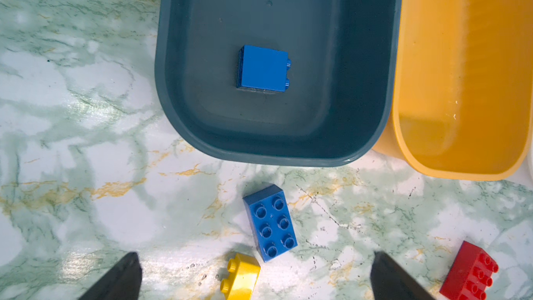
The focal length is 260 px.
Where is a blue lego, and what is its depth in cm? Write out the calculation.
Pixel: (265, 204)
Edge pixels: (252, 228), (290, 217)
Size in pixels = √((290 − 252)² + (228 − 217)²) = 40 px
Real size ≈ 3.2 cm
Distance = focal length × real size / size in pixels = 260 × 3.2 / 40 = 20.8 cm
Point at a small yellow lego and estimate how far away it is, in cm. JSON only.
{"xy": [236, 287], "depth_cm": 21.2}
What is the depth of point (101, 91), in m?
0.197
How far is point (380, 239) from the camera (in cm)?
27.4
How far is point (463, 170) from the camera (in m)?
0.228
